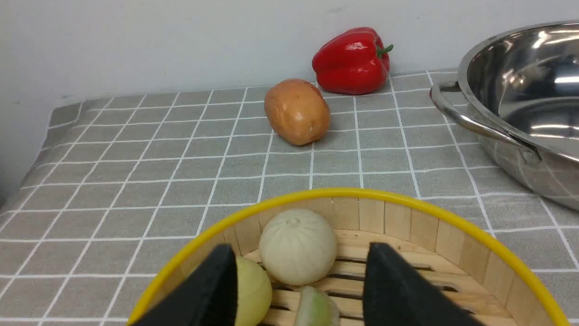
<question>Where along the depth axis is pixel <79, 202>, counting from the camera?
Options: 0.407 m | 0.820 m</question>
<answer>0.407 m</answer>
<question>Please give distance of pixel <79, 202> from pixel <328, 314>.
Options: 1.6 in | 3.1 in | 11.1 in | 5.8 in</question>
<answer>11.1 in</answer>
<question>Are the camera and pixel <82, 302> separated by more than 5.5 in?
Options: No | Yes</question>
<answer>Yes</answer>
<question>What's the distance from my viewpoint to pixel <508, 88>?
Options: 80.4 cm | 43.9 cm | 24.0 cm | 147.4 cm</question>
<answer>43.9 cm</answer>
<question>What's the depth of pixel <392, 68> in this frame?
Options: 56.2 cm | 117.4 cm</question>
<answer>56.2 cm</answer>
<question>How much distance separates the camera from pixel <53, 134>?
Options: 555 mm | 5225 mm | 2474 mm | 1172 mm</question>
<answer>555 mm</answer>
